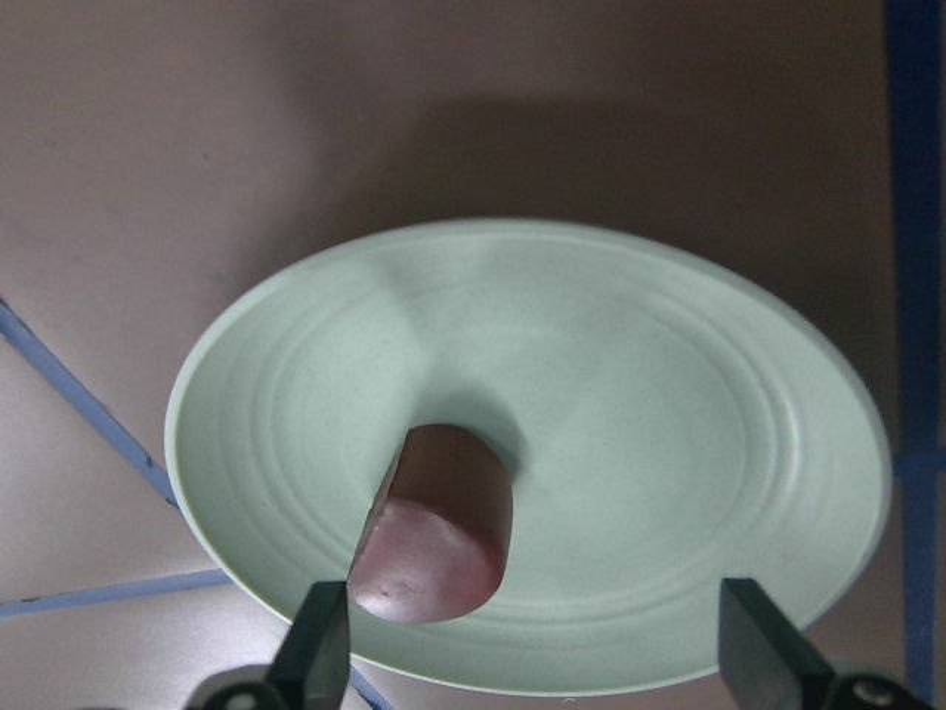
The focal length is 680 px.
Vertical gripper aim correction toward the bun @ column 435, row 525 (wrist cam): Up
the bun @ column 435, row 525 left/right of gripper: Left
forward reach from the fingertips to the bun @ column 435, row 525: 0.7 in
